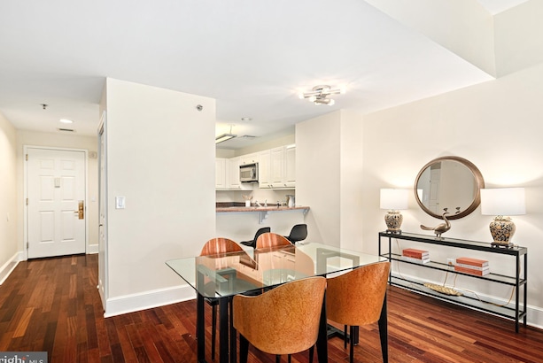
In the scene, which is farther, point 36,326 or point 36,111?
point 36,111

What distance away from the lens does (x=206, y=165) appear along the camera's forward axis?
3653mm

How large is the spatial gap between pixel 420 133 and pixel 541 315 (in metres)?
2.19

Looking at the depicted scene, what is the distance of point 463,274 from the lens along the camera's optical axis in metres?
3.11

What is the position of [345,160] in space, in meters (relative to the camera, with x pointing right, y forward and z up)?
(1.06, 4.35, 0.30)

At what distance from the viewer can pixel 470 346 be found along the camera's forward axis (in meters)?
2.44

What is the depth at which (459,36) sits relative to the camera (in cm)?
264

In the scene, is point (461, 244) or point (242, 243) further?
point (242, 243)

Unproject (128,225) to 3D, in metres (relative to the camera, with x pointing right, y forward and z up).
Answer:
(-1.48, 3.14, -0.46)

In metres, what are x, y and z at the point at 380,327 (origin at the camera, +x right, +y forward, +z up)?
(0.76, 2.12, -1.01)

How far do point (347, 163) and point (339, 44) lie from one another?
2194 mm

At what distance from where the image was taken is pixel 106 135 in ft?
9.95

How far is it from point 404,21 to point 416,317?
264 centimetres

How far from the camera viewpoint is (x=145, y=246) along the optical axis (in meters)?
3.23

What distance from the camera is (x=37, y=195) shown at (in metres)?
5.62

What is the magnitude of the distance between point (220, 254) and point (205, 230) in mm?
921

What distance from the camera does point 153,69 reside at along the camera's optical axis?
283 cm

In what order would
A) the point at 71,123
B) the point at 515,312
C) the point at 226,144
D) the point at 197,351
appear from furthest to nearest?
the point at 226,144, the point at 71,123, the point at 515,312, the point at 197,351

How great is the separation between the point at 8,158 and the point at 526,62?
6.90 metres

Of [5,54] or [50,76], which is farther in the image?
[50,76]

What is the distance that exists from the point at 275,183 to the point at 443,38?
382 cm

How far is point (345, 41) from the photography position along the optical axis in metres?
2.36

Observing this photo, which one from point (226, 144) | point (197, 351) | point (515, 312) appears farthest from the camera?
point (226, 144)
